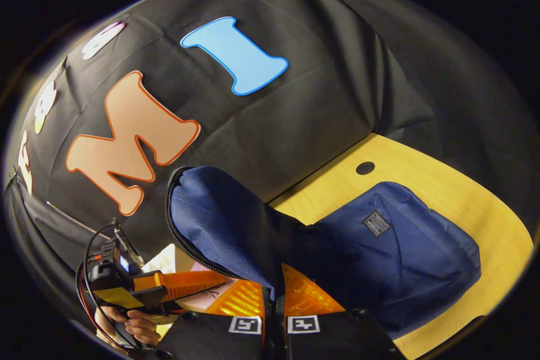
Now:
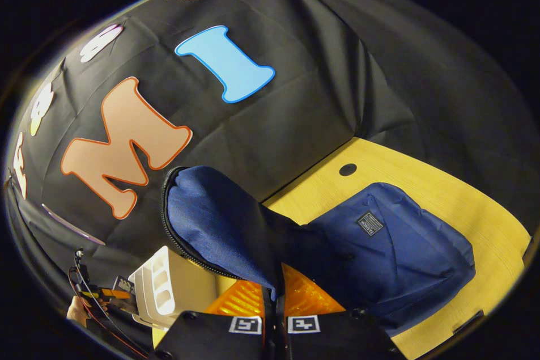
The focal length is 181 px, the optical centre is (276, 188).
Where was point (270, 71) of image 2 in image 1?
[283, 62]
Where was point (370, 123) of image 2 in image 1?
[389, 119]
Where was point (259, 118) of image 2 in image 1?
[271, 111]
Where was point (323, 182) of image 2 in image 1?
[338, 180]
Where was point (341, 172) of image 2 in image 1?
[358, 170]
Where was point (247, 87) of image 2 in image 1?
[259, 78]
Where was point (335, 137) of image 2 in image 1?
[352, 133]
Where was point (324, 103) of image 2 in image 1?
[341, 97]
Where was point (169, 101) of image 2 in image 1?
[175, 95]
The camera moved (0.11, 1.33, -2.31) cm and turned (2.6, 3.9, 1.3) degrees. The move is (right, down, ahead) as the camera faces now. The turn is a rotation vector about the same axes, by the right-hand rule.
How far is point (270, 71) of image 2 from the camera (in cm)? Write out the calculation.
Match in image 1: (283, 62)
Lens distortion: too large to triangulate
Depth ≈ 37.3 cm
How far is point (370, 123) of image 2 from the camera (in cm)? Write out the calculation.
Match in image 1: (389, 119)
Lens distortion: too large to triangulate
Depth ≈ 51.1 cm
